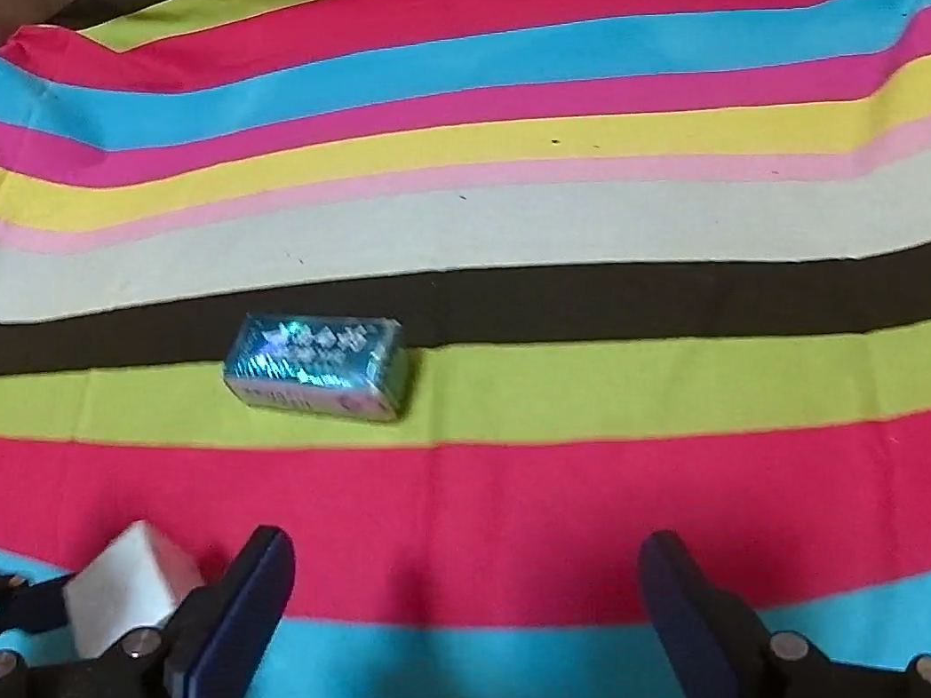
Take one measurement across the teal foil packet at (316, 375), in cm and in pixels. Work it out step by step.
True span ≈ 3.6 cm
Endpoints: (315, 412), (318, 317)
Apparent span = √((318 - 315)² + (412 - 317)²) = 95 px
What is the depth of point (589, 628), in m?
0.159
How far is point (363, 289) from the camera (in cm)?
24.5
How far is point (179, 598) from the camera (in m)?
0.139
